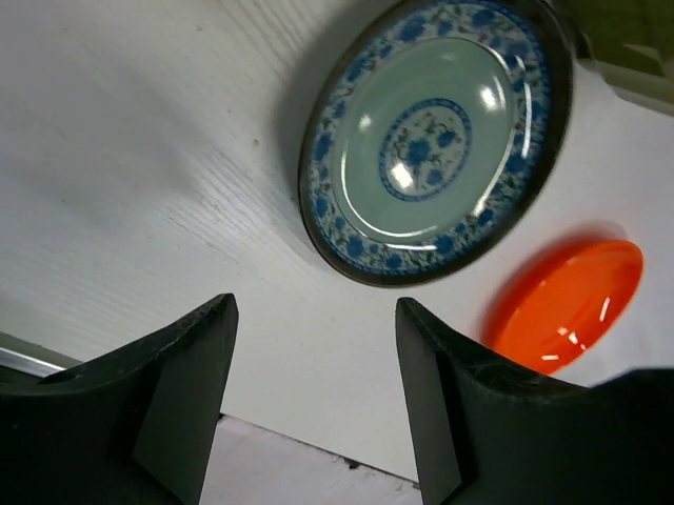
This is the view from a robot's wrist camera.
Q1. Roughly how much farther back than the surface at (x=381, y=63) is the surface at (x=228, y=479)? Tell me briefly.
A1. About 13.9 cm.

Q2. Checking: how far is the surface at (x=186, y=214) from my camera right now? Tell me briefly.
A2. 18.4 cm or so.

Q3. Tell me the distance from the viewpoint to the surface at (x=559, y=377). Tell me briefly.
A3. The camera is 44.2 cm from the surface at (x=559, y=377).

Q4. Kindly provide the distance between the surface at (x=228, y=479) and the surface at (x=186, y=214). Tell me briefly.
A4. It comes to 22.7 cm.

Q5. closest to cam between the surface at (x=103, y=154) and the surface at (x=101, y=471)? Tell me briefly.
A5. The surface at (x=101, y=471) is in front.

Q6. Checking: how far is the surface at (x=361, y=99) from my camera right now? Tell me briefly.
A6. Approximately 17.8 cm.

